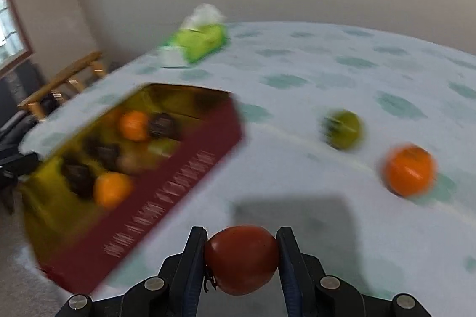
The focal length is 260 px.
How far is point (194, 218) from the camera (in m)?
0.210
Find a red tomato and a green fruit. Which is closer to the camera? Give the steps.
Red tomato: pixel (243, 261), depth ~ 10.1 cm
Green fruit: pixel (344, 129), depth ~ 21.1 cm
Comparison: 10.1 < 21.1
Closer to the camera: red tomato
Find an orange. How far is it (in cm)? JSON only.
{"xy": [409, 170], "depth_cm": 15.9}
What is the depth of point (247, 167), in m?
0.240
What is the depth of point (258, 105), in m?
0.319
